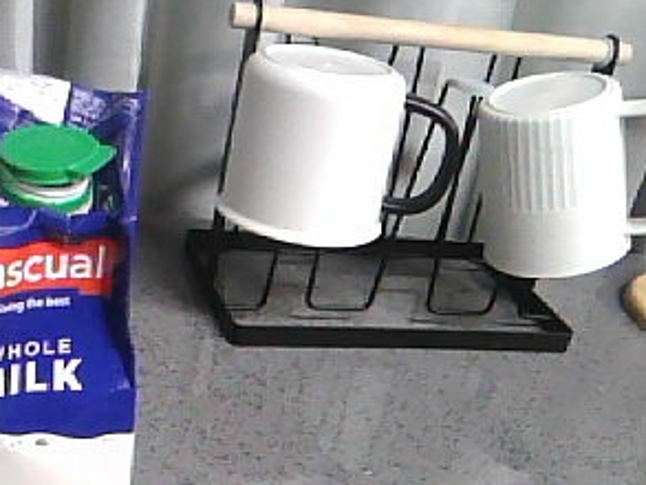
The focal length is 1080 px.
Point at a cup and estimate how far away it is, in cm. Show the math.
Position in the image: (320, 111)
Opposite edges: (325, 245), (362, 57)
Size in pixels = √((362 - 325)² + (245 - 57)²) = 192 px
True size ≈ 10.1 cm
Depth = focal length × true size / size in pixels = 1080 × 10.1 / 192 = 56.8 cm
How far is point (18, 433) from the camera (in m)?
0.343
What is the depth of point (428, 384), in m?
0.627
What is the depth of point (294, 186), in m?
0.569
